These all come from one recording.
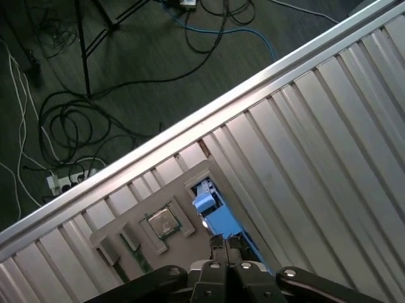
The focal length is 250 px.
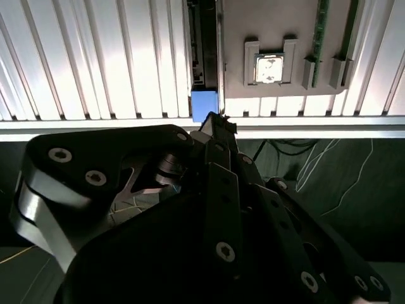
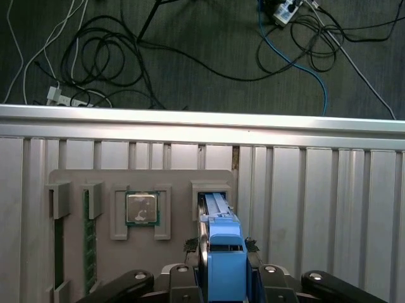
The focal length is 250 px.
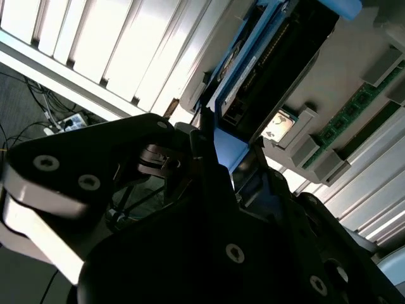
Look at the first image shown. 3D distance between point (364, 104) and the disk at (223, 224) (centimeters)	30.7
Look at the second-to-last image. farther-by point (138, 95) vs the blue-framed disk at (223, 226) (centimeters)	97.3
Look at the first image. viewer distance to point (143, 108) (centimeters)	119.9
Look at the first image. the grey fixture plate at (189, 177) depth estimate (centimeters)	35.7
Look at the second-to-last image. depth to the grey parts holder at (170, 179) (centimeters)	28.0
